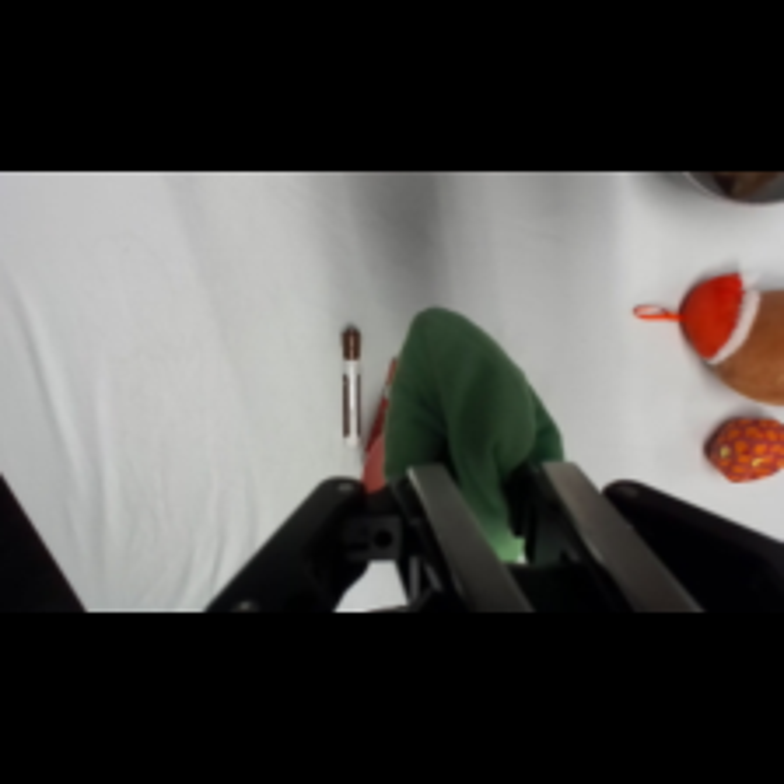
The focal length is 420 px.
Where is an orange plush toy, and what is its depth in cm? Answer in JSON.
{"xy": [743, 449], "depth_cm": 41.0}
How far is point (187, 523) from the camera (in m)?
0.497
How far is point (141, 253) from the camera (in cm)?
39.3
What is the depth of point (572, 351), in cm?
42.0
